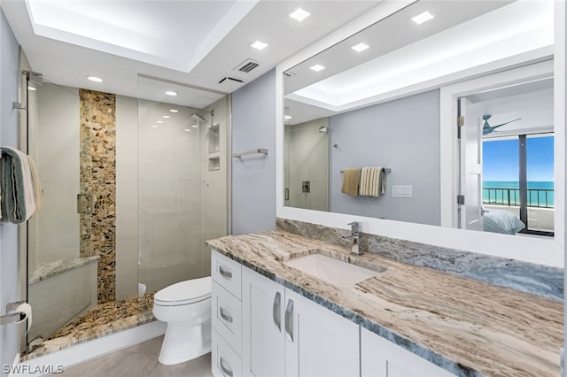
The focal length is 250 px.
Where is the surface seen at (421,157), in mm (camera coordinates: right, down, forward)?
(680, -151, 1258)

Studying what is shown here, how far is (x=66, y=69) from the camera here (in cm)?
210

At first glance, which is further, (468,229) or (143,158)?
(143,158)

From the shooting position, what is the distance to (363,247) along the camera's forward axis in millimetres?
1461

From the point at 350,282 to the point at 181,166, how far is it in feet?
6.61

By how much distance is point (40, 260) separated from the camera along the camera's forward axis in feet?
6.65

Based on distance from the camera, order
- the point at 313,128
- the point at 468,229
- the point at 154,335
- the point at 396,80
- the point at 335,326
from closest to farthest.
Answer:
the point at 335,326, the point at 468,229, the point at 396,80, the point at 313,128, the point at 154,335

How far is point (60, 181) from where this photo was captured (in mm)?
2215

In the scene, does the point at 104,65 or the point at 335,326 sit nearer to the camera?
the point at 335,326

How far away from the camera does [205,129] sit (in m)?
2.70

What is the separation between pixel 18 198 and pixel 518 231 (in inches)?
89.6

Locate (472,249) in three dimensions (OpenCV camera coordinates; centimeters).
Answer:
(79, 25, 107)

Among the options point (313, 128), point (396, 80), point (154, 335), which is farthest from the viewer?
point (154, 335)

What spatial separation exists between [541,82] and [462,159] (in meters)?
0.36

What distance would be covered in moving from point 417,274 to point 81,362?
245 centimetres

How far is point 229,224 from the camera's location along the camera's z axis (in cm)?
266

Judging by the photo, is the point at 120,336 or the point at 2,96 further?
the point at 120,336

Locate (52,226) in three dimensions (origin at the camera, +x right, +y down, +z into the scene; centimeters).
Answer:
(-194, 32, 214)

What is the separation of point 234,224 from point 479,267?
2.05 metres

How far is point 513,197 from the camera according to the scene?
1.02 meters

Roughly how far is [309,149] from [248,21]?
2.88ft

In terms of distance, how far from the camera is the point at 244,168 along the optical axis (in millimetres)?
2500

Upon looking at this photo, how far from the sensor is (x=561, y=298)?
85 cm
